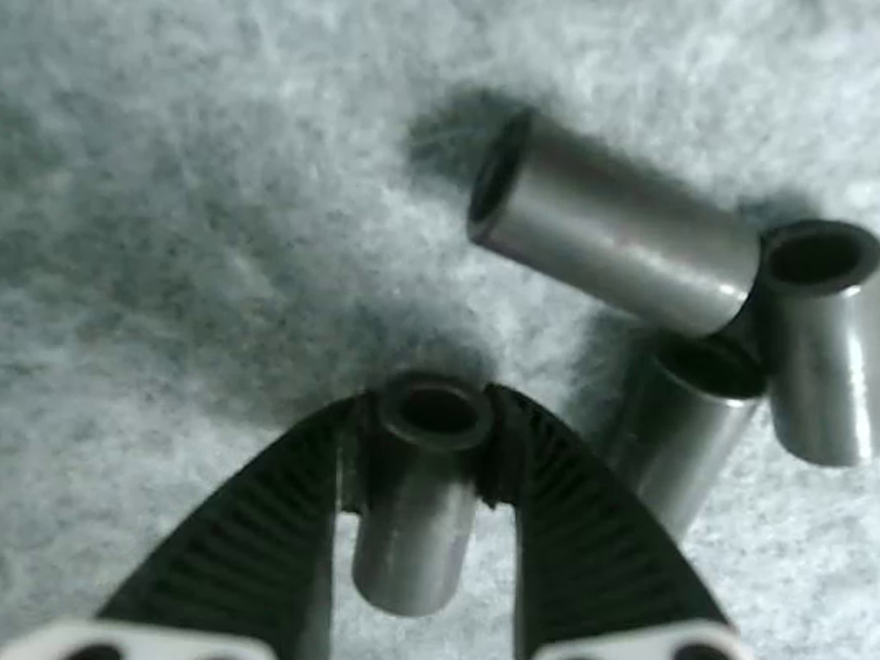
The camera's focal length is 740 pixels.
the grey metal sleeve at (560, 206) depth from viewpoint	9cm.
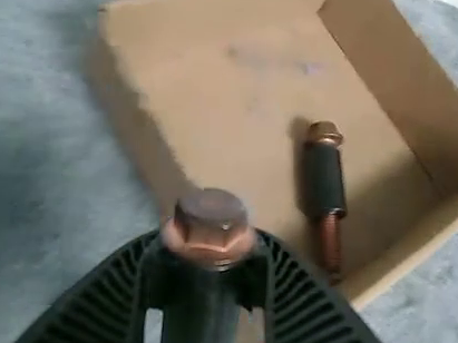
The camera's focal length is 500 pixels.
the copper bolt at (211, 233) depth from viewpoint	11cm.
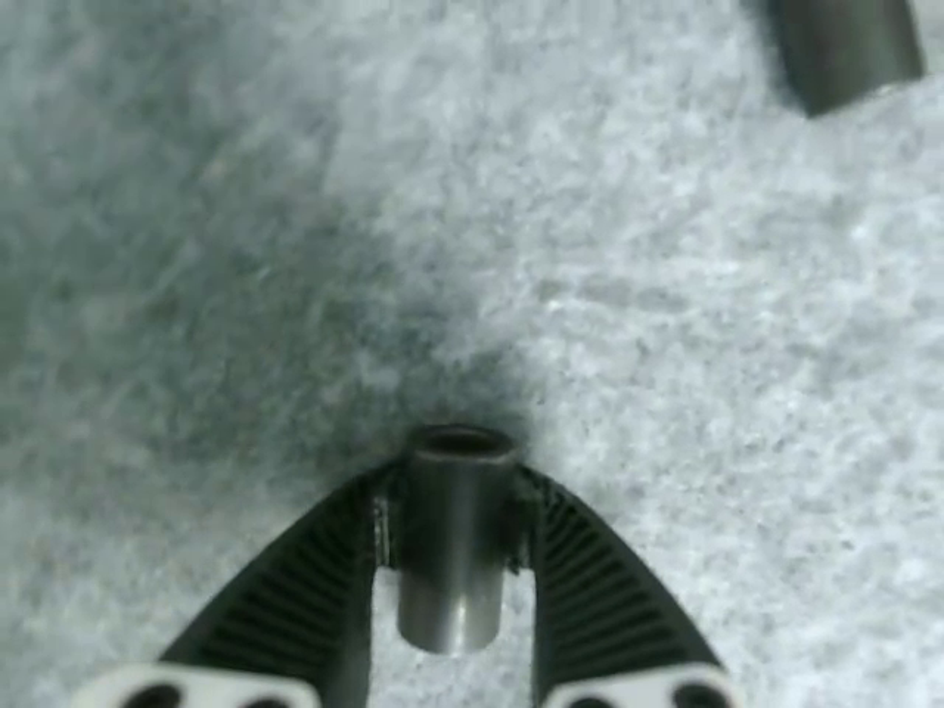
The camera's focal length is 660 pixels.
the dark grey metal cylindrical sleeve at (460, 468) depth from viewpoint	10cm.
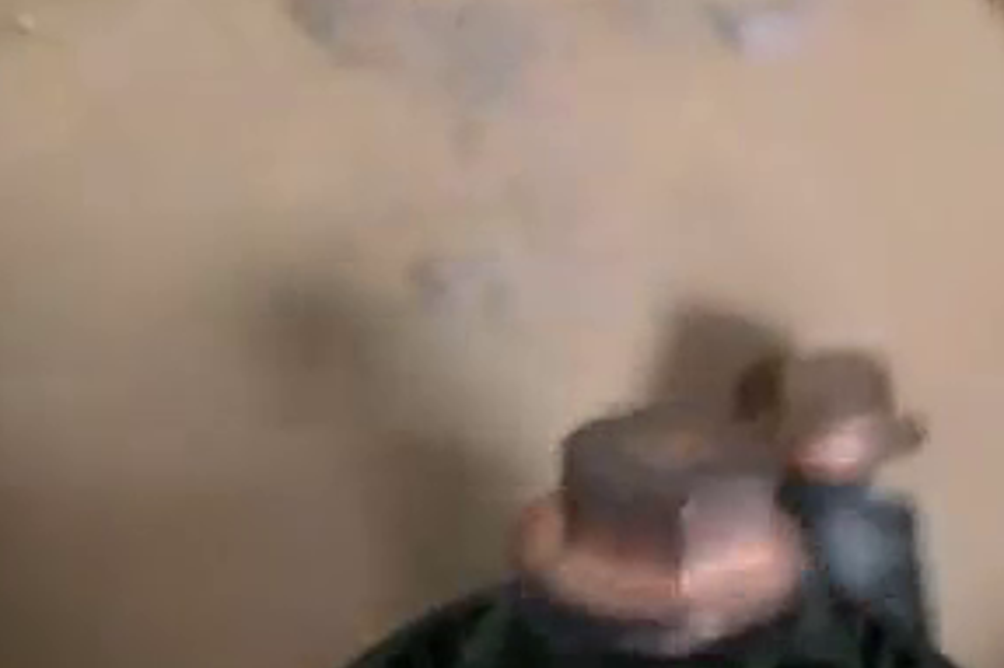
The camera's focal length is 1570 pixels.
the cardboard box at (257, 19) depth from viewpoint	17cm.
